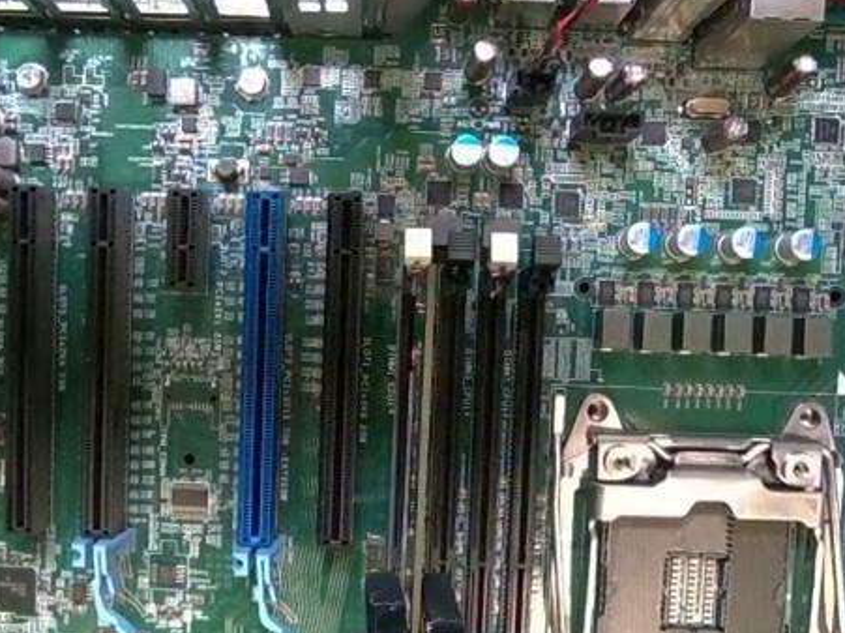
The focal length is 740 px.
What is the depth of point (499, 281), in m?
0.184
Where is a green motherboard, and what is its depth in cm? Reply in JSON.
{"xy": [182, 304], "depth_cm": 19.6}
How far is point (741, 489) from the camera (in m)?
0.187
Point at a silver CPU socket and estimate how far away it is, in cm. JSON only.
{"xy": [696, 566], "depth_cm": 19.3}
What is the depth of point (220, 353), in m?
0.196
